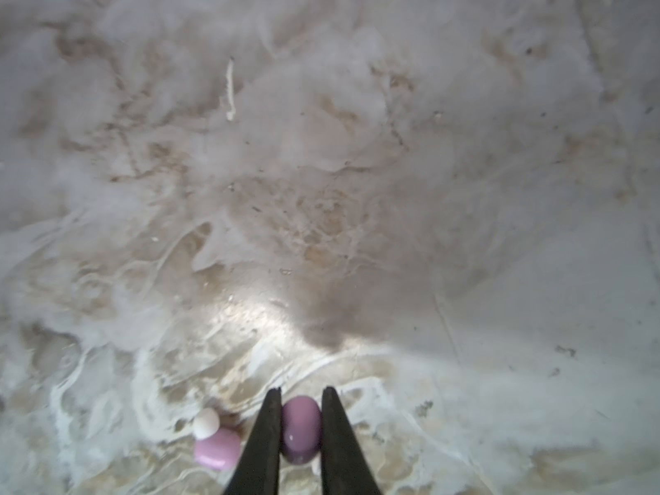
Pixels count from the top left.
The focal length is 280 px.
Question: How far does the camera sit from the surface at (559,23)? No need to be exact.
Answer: 9 cm

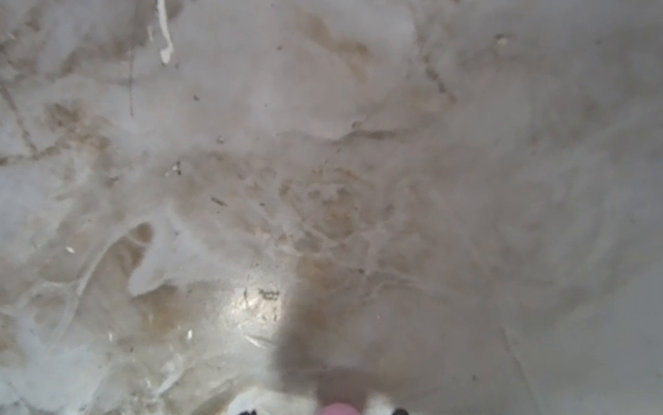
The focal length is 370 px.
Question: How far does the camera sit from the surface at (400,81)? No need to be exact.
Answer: 8 cm

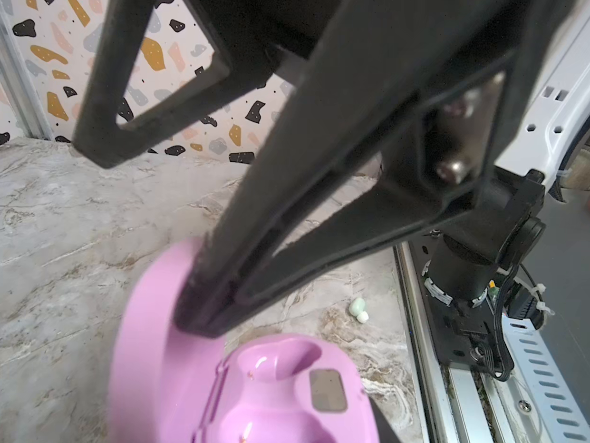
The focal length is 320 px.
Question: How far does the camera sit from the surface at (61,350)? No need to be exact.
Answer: 29 cm

